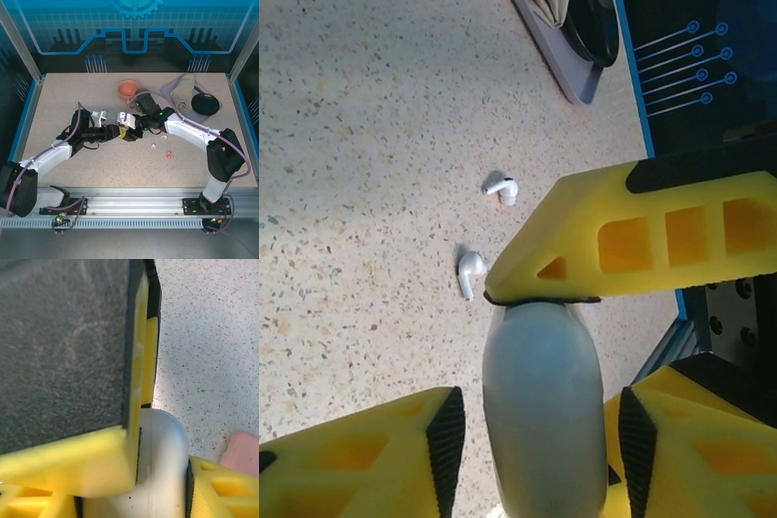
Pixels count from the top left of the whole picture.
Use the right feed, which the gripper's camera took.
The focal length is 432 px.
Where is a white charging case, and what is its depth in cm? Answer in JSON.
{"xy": [542, 413], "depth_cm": 7.2}
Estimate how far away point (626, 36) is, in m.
0.696
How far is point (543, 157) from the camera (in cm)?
40.6
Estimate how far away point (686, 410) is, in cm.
7.8
